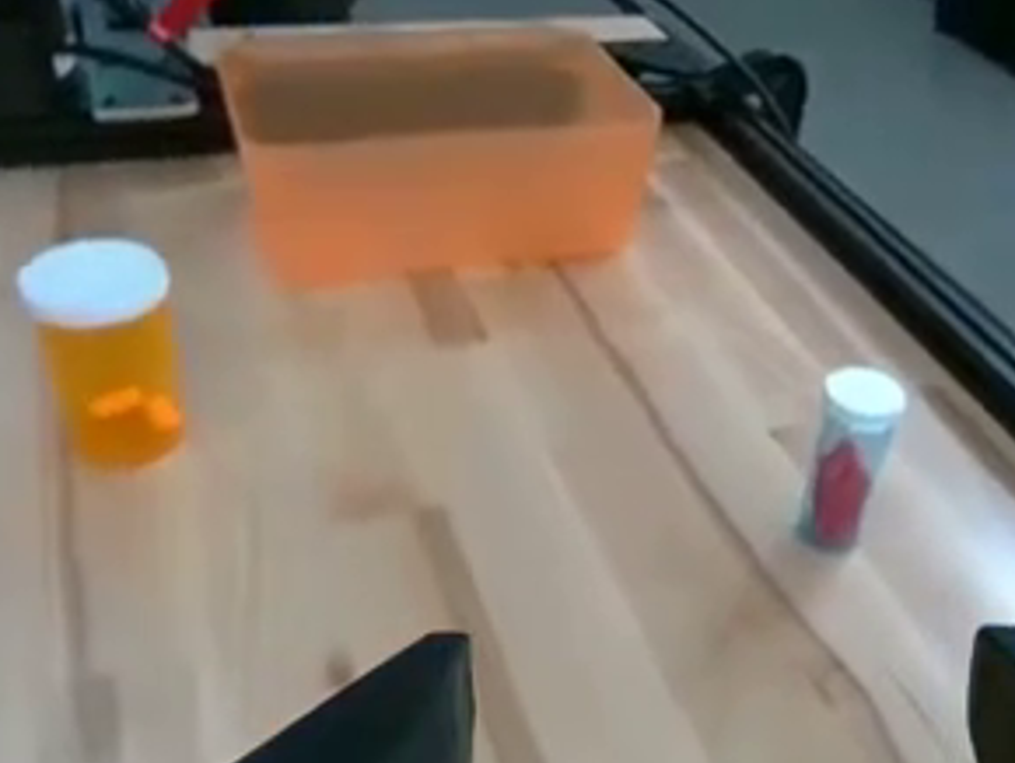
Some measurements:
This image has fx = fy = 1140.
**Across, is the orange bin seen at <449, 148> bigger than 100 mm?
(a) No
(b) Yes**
(b) Yes

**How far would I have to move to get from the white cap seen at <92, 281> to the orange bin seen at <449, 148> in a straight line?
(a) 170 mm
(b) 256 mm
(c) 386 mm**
(a) 170 mm

